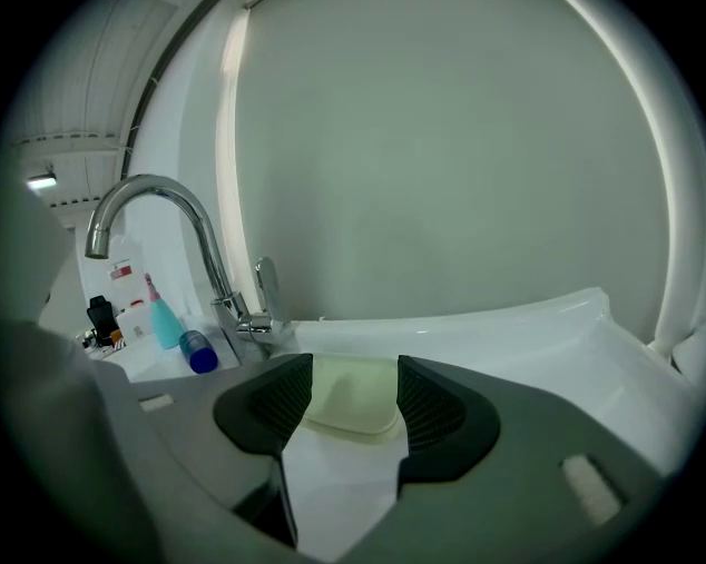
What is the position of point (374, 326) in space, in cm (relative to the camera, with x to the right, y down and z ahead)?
(2.4, 4.9, 18.2)

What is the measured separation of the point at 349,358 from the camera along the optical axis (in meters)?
0.177

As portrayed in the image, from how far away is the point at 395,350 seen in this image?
164 mm

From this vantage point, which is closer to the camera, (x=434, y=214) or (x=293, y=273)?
(x=434, y=214)

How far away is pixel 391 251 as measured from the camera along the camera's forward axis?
0.327 m

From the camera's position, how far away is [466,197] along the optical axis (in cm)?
25.4

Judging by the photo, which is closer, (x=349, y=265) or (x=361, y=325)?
(x=361, y=325)

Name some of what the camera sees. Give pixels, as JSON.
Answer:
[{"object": "soap dish", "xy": [350, 399]}]

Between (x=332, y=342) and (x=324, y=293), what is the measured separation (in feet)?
0.719

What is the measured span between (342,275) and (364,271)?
0.052 m

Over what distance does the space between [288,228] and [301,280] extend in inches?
5.25

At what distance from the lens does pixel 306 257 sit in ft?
1.283

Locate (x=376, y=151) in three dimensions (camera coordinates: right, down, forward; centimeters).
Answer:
(4.7, -25.6, 27.8)

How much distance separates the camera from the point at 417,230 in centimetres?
30.0

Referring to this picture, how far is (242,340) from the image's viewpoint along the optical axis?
0.196 m

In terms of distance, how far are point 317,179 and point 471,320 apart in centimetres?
37.7

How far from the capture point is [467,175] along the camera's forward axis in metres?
0.241

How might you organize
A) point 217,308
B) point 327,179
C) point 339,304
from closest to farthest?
point 217,308
point 327,179
point 339,304
